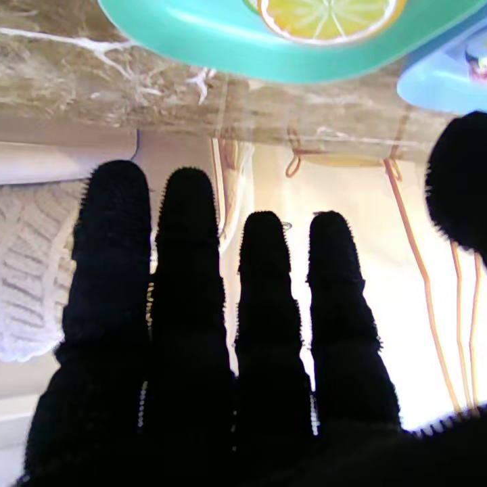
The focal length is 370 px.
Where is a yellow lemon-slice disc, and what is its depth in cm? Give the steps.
Pixel: (321, 22)
Edges: (266, 22), (391, 22)
Size in the image = 391 - 266 = 125 px
Physical size ≈ 5.4 cm
Distance from the camera = focal length × physical size / size in the image = 370 × 5.4 / 125 = 16.0 cm
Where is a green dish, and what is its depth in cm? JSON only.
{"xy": [207, 32], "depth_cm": 17.5}
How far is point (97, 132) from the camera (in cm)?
35.4
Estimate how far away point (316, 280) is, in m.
0.138
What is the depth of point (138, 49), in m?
0.209
